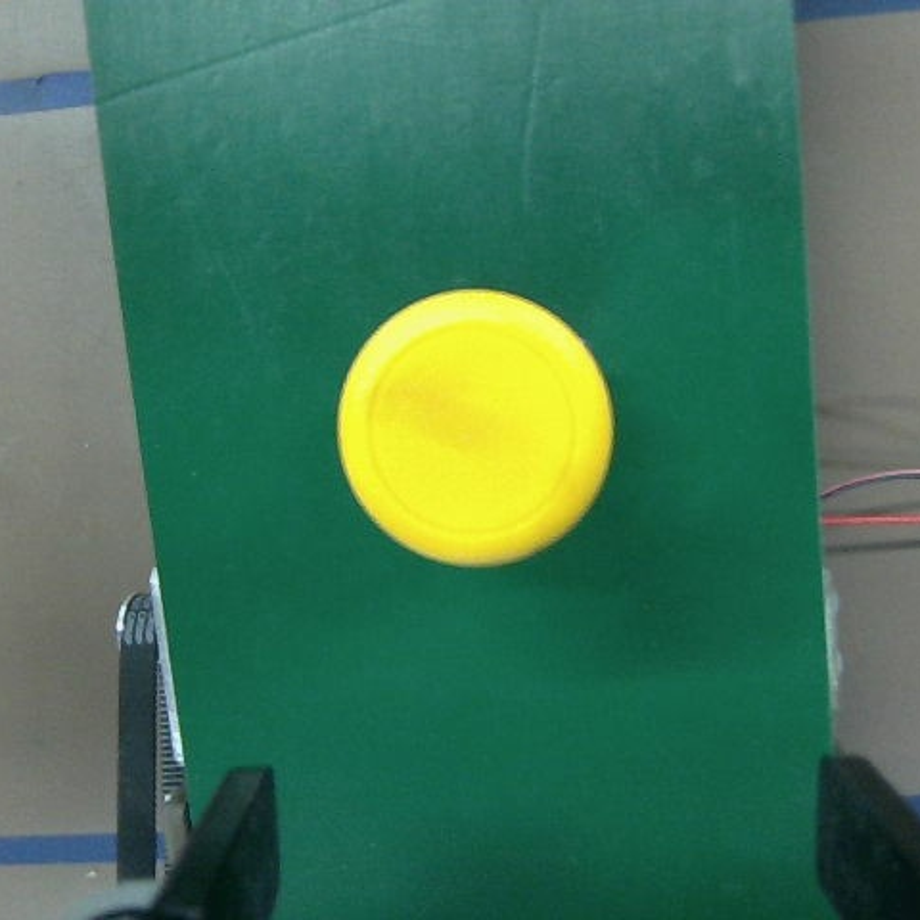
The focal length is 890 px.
Please give the horizontal and the vertical move that line up the jaws with the yellow button at (474, 403). Report lengths in centimeters. Roughly is fine.
=> 1 to the left, 7 up
